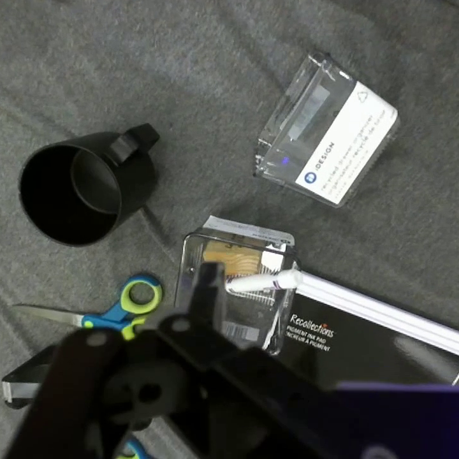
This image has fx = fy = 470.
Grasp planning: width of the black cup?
11.7cm
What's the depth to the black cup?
45.0cm
